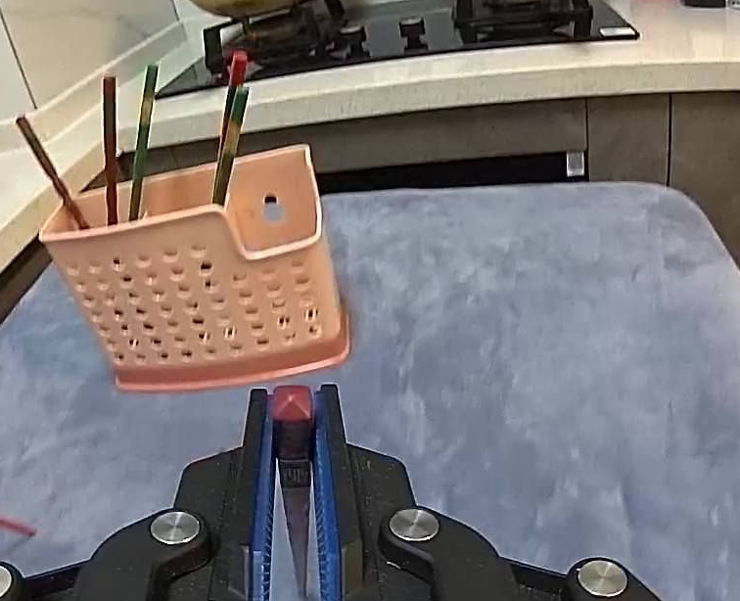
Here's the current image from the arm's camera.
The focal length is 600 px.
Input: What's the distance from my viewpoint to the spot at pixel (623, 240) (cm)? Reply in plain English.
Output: The depth of the spot at pixel (623, 240) is 49.5 cm.
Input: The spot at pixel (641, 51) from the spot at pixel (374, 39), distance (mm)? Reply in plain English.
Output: The spot at pixel (374, 39) lies at a distance from the spot at pixel (641, 51) of about 426 mm.
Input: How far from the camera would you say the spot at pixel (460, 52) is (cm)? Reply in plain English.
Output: From the lens, the spot at pixel (460, 52) is about 79.6 cm away.
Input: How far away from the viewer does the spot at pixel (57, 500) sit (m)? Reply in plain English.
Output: The camera is separated from the spot at pixel (57, 500) by 0.361 m.
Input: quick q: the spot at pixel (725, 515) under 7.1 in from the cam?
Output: Nope.
